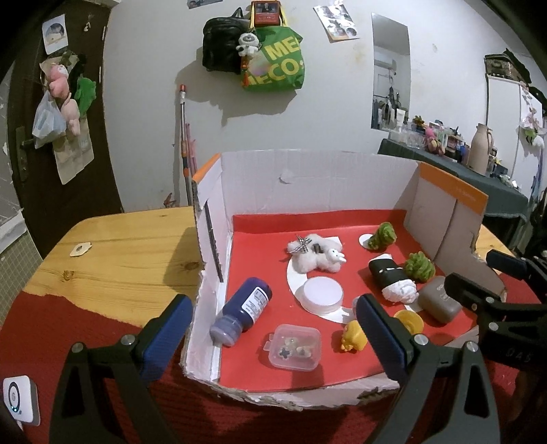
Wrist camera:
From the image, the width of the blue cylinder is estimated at 26 millimetres.
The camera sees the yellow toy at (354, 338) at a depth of 127 millimetres.
